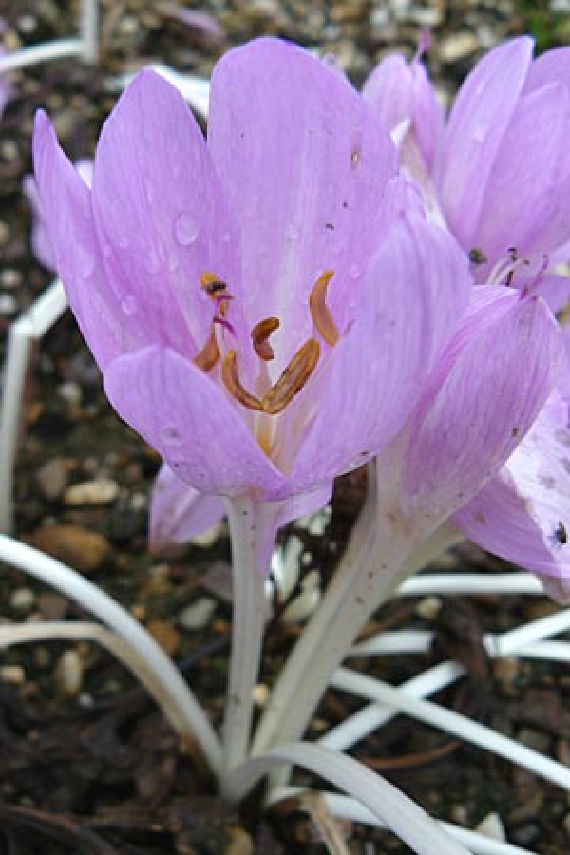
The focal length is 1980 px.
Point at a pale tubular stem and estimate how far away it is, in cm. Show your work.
Position in the image: (242, 631)
Edges: (223, 787), (246, 494)
Span in pixels = sqrt((246 - 223)^2 + (787 - 494)^2) = 294 px
Actual span: about 4.5 cm
Distance from the camera = focal length * actual span / span in pixels = 1980 * 4.5 / 294 = 30.3 cm
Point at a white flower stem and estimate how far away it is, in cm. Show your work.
Position in the image: (342, 620)
Edges: (255, 753), (441, 527)
Span in pixels = sqrt((441 - 255)^2 + (753 - 527)^2) = 293 px
Actual span: about 4.6 cm
Distance from the camera = focal length * actual span / span in pixels = 1980 * 4.6 / 293 = 31.1 cm
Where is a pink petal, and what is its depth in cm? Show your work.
Position in the image: (297, 181)
Edges: (278, 40), (308, 333)
Span in pixels = sqrt((308 - 278)^2 + (333 - 40)^2) = 295 px
Actual span: about 4.0 cm
Distance from the camera = focal length * actual span / span in pixels = 1980 * 4.0 / 295 = 26.8 cm
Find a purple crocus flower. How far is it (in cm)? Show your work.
Position in the image: (251, 276)
Edges: (152, 75), (327, 496)
Span in pixels = sqrt((327 - 152)^2 + (496 - 75)^2) = 456 px
Actual span: about 6.1 cm
Distance from the camera = focal length * actual span / span in pixels = 1980 * 6.1 / 456 = 26.5 cm
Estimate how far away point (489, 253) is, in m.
0.301
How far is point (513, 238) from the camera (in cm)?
29.6
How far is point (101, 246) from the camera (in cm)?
26.1
